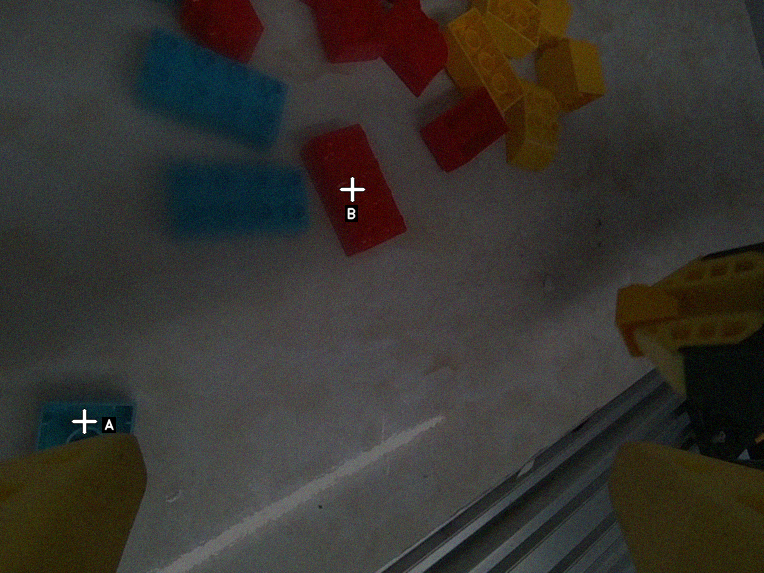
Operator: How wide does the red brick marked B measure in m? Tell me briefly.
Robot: It measures about 0.037 meters.
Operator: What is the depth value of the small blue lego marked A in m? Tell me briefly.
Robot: 0.180 meters, roughly.
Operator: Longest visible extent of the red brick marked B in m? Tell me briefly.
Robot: Around 0.064 meters, longest side.
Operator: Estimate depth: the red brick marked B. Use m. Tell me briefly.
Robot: The red brick marked B sits about 0.246 meters away.
